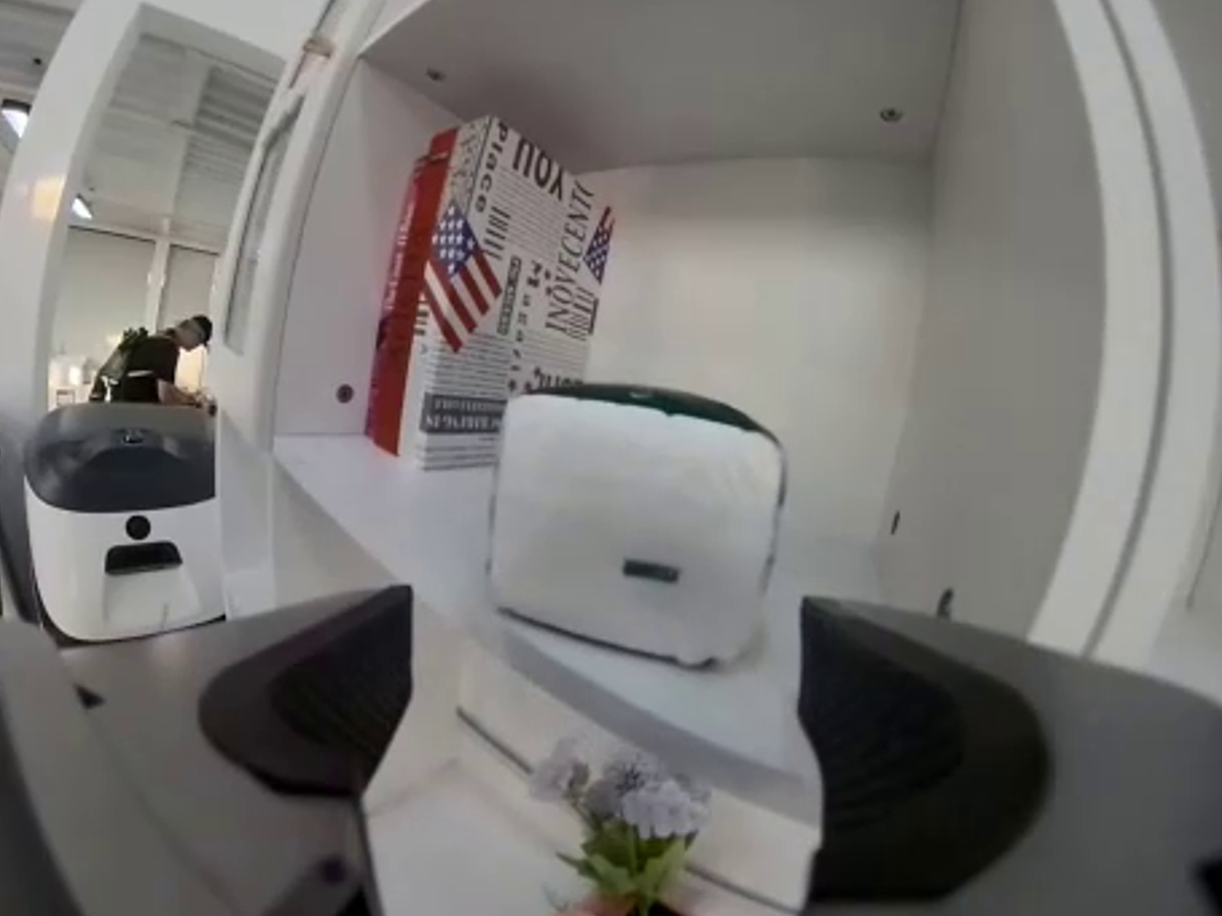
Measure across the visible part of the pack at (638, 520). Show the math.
Physical size ≈ 8.6 cm
Opposite edges: (494, 492), (773, 548)
Apparent size = sqrt((773 - 494)^2 + (548 - 492)^2) = 285 px
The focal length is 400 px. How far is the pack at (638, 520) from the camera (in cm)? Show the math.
Distance = focal length * physical size / apparent size = 400 * 8.6 / 285 = 12.1 cm
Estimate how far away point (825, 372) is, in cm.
28.7
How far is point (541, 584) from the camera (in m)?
0.122
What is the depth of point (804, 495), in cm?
29.0
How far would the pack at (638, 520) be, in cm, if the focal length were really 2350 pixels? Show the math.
Distance = focal length * physical size / apparent size = 2350 * 8.6 / 285 = 70.9 cm
